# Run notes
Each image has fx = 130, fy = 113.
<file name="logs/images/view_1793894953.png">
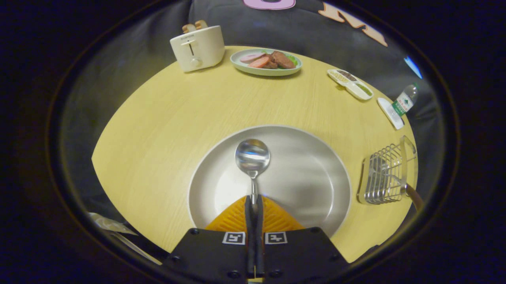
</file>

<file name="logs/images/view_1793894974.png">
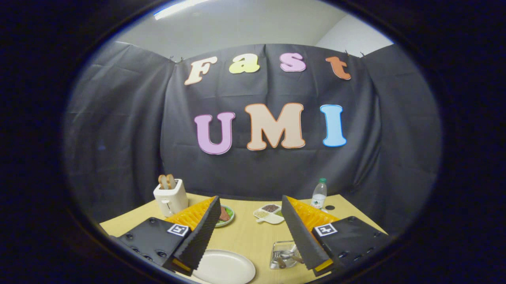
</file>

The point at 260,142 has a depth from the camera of 76.1 centimeters.
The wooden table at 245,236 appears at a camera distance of 37.7 centimeters.
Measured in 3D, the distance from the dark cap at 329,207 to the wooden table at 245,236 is 43.7 centimeters.
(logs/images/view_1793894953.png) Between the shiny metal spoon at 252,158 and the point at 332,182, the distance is 12.1 centimeters.
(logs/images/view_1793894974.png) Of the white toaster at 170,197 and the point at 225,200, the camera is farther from the point at 225,200.
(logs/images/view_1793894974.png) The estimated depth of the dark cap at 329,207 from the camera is 51.0 centimeters.
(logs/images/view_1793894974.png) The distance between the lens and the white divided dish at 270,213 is 53.4 centimeters.
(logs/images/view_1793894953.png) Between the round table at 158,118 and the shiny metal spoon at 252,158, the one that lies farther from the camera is the round table.
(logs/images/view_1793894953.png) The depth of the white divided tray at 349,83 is 27.1 centimeters.
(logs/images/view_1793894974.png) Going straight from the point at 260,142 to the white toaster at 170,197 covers 58.4 centimeters.
